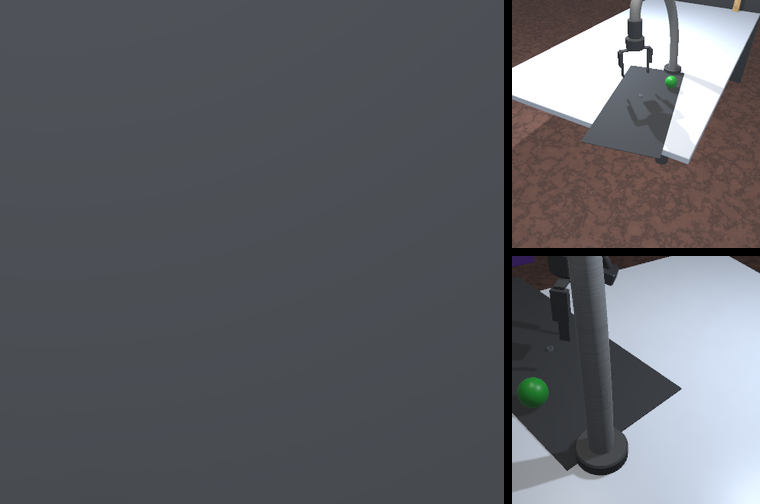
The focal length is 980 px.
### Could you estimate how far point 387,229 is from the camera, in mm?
204

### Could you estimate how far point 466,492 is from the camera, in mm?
227

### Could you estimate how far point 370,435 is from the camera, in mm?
219

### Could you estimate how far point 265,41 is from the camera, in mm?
187

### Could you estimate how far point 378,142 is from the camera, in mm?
198

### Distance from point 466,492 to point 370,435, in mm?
26

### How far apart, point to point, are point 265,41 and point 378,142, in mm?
30

